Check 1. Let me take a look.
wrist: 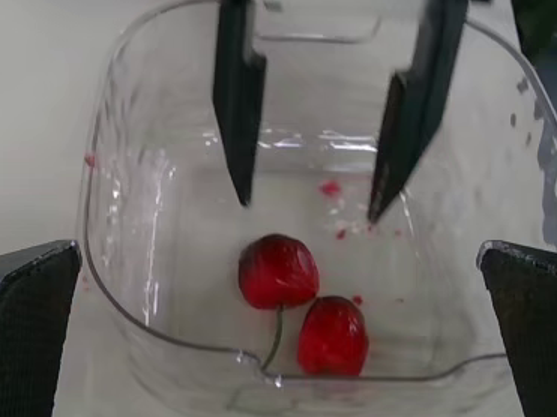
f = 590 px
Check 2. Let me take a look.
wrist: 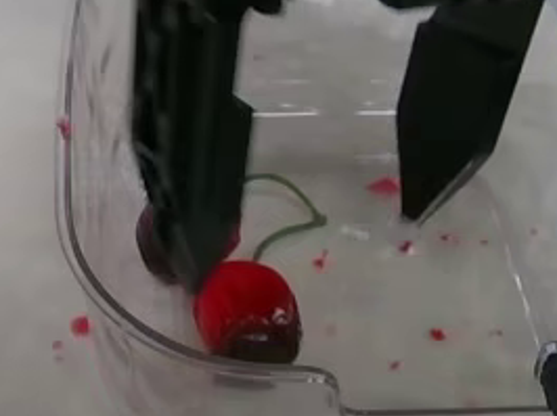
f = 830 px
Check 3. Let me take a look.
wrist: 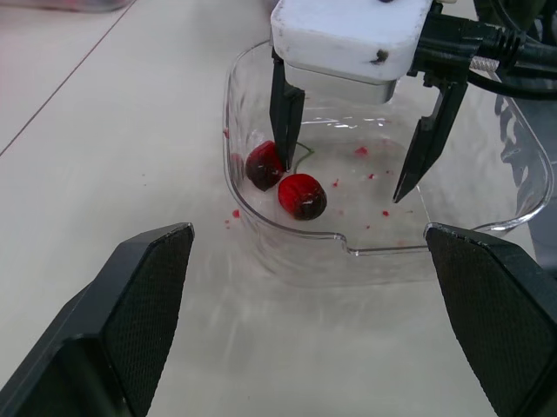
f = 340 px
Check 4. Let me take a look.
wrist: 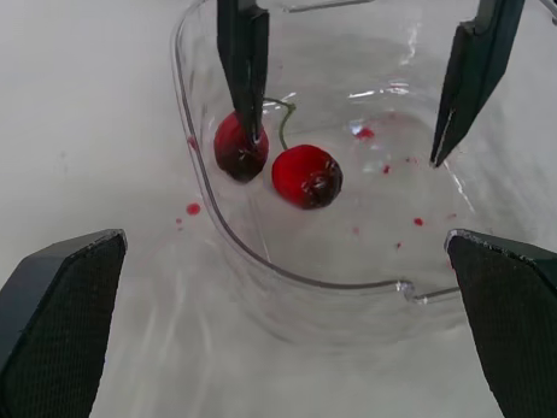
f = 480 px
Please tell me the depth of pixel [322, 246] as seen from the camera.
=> Somewhere near 8.9 inches.
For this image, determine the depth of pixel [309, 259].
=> 8.7 inches from the camera.
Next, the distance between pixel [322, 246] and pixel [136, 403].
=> Approximately 4.2 inches.
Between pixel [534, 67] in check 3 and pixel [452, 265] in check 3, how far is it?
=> I get 4.1 inches.
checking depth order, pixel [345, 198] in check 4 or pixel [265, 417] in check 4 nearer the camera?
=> It's pixel [265, 417] in check 4.
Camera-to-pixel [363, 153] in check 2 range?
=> 11.4 inches from the camera.
